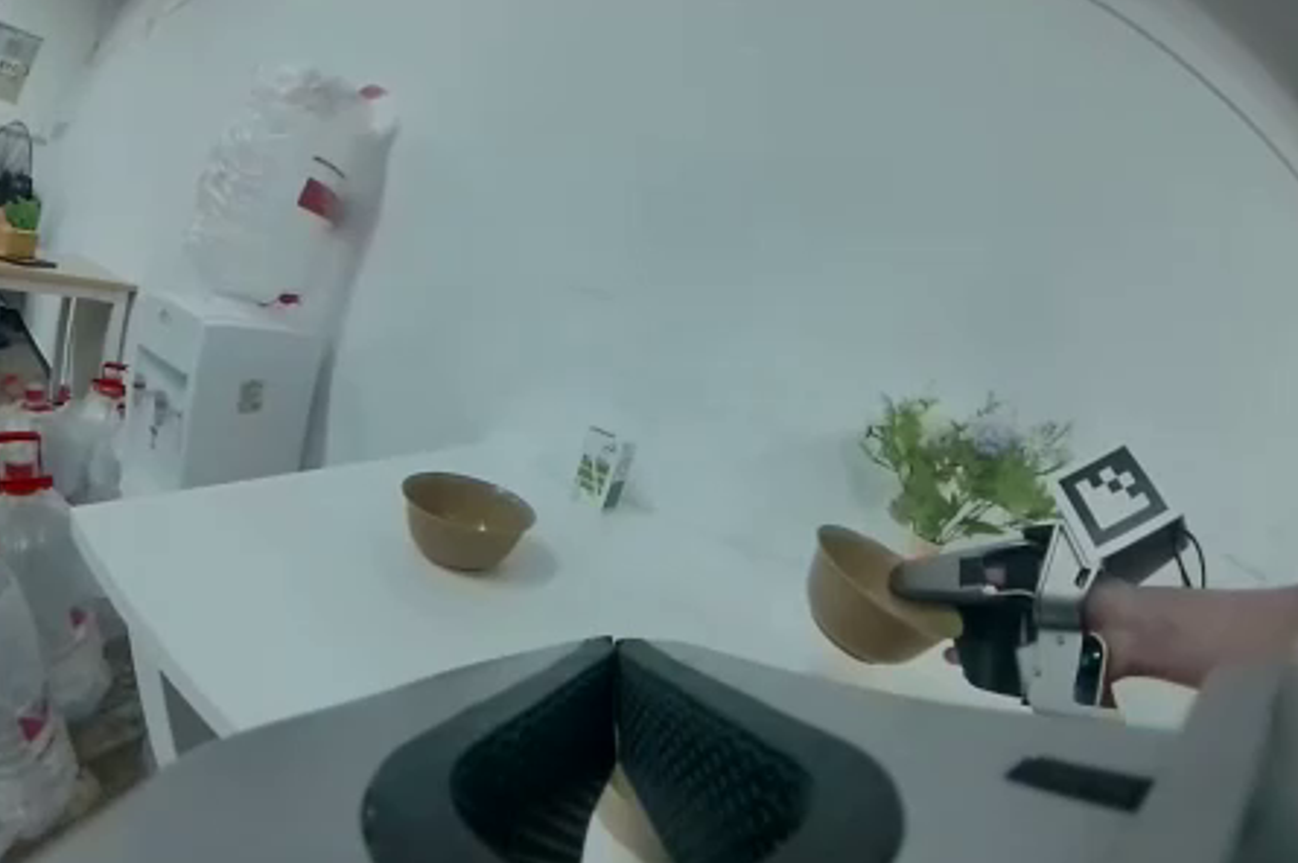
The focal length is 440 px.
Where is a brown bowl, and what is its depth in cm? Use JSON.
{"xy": [447, 532], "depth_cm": 31.7}
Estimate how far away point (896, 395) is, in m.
0.605
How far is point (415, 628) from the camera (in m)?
0.257
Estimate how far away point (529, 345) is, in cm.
74.3
